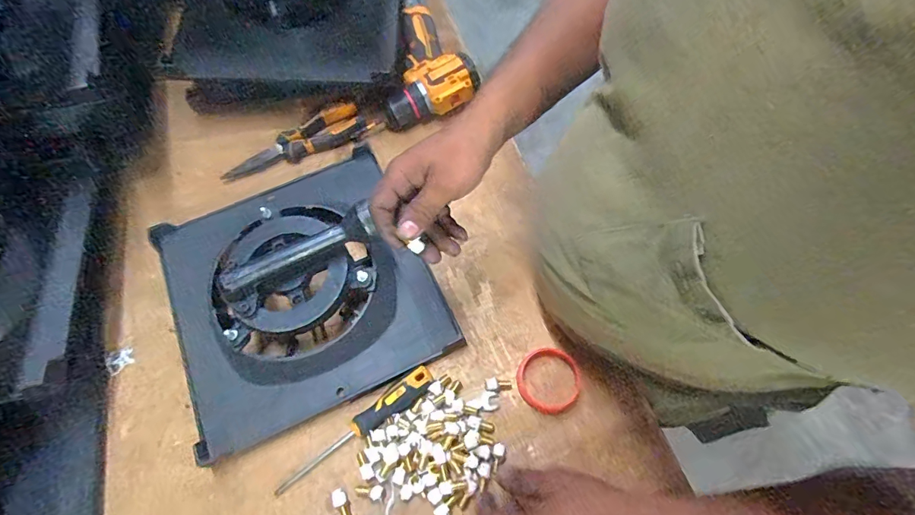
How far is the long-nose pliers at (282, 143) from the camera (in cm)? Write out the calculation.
Edge pixels: (223, 181), (355, 103)
Physical size across the view ≈ 21.8 cm
Apparent size = √((355 - 223)² + (181 - 103)²) = 153 px
Focal length ≈ 430 px
Depth = focal length · physical size / apparent size = 430 · 21.8 / 153 = 61.3 cm
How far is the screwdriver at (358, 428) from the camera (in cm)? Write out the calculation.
Edge pixels: (277, 489), (434, 378)
Physical size across the view ≈ 20.4 cm
Apparent size = √((434 - 277)² + (489 - 378)²) = 192 px
Depth = focal length · physical size / apparent size = 430 · 20.4 / 192 = 45.7 cm
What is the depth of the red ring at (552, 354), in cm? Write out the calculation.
Edge pixels: (548, 347), (549, 415)
Physical size across the view ≈ 7.6 cm
Apparent size = √((549 - 548)² + (415 - 347)²) = 68 px
Depth = focal length · physical size / apparent size = 430 · 7.6 / 68 = 48.1 cm
